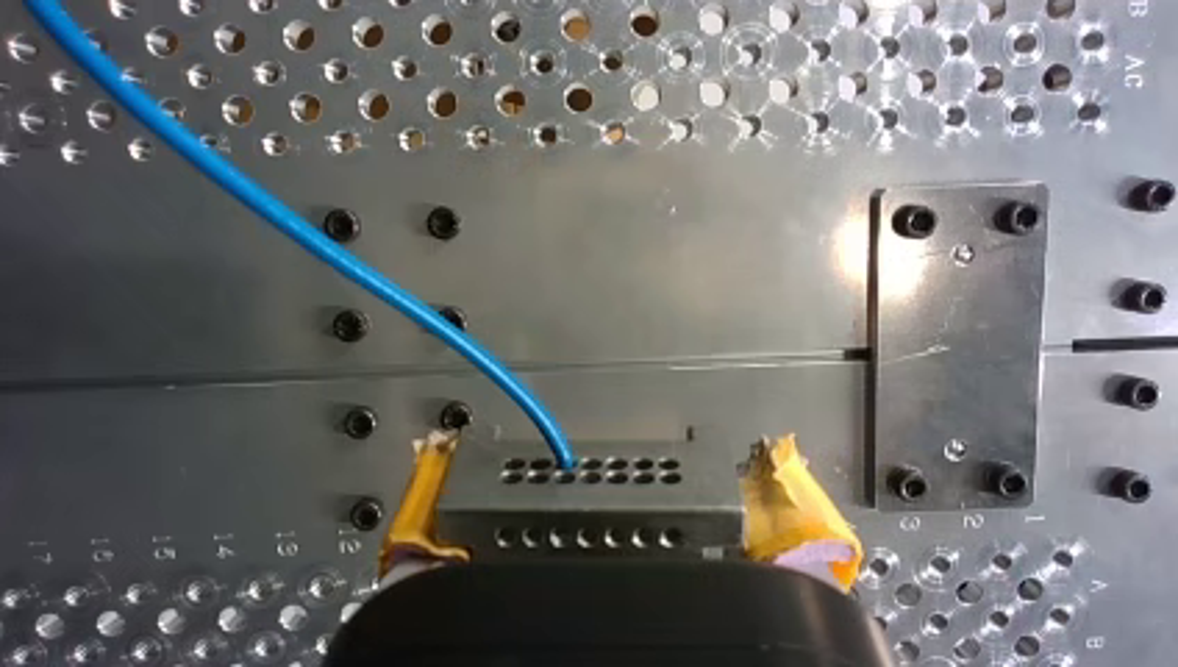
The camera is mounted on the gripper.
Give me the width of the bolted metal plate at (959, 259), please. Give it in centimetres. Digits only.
4.9
